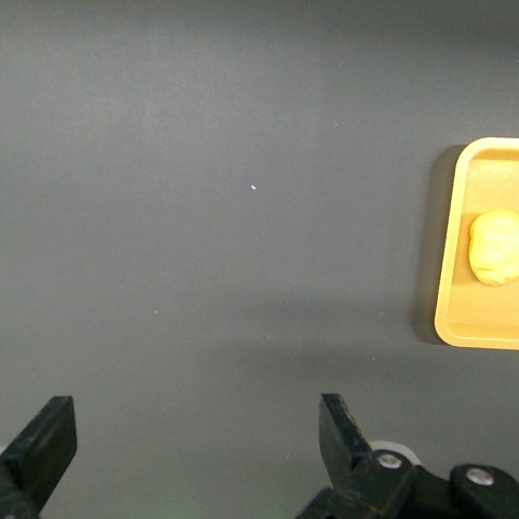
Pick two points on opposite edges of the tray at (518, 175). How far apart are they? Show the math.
Actual span ≈ 26.3 cm
Edges: (500, 347), (508, 138)
Span in the image = √((508 − 500)² + (347 − 138)²) = 209 px
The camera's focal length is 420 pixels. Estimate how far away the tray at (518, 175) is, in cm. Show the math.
Depth = focal length × actual span ÷ span in the image = 420 × 26.3 ÷ 209 = 52.9 cm
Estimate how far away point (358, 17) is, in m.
0.503
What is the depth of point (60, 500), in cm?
64.9
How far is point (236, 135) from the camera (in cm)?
53.5
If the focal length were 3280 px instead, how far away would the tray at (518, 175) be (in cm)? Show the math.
Depth = focal length × actual span ÷ span in the image = 3280 × 26.3 ÷ 209 = 412.7 cm
